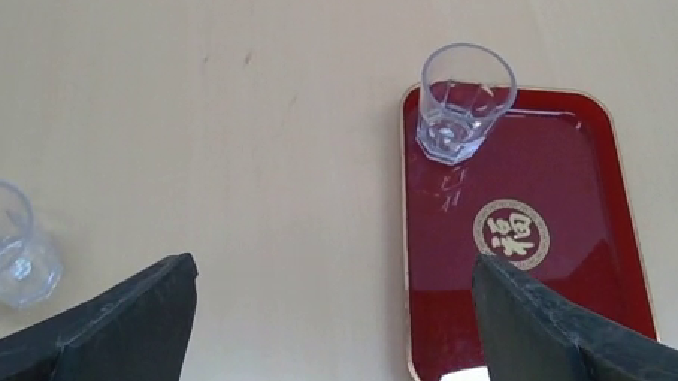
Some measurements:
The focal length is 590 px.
To line up sideways with the gold emblem, should the gripper move to the left or to the right? right
camera frame: the location of the dark red rectangular tray at 539,200 relative to the gold emblem at 509,230, as left/right, up/down, forward/back distances? (Unit: centimetres) right 2.5 cm, then up 2.1 cm, then forward 1.3 cm
